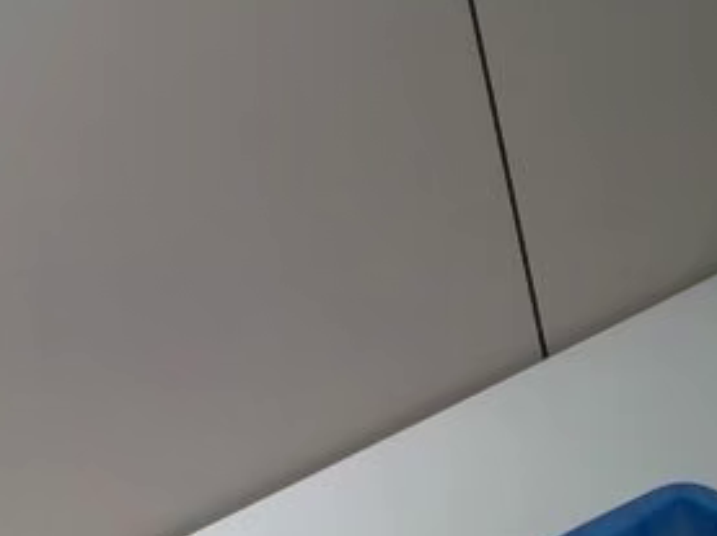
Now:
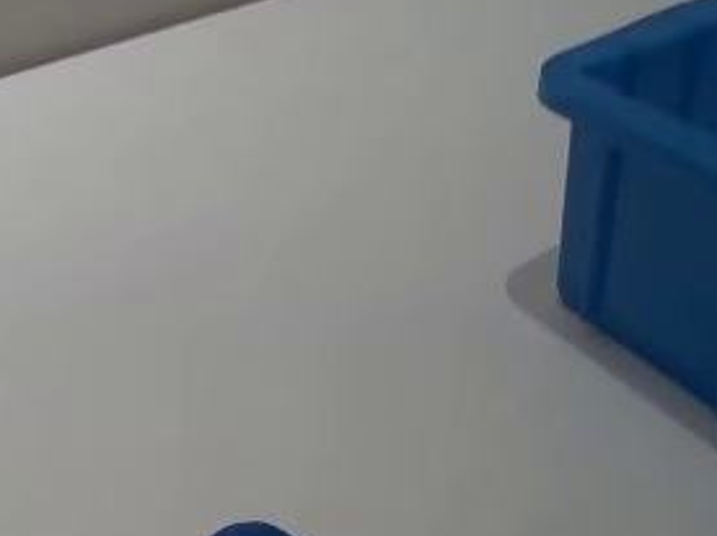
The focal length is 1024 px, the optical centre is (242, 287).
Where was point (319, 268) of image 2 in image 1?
out of view
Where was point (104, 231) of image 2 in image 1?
out of view
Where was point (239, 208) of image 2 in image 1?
out of view
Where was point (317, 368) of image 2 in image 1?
out of view
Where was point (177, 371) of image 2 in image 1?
out of view
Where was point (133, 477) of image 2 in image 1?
out of view
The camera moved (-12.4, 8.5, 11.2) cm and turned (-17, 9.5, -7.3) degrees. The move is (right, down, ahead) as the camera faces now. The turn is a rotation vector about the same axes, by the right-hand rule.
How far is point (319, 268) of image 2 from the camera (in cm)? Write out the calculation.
In image 1: out of view, so can't triangulate
Depth by eye ≈ 31.3 cm
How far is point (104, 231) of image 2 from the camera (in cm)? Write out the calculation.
In image 1: out of view, so can't triangulate
Depth by eye ≈ 33.8 cm
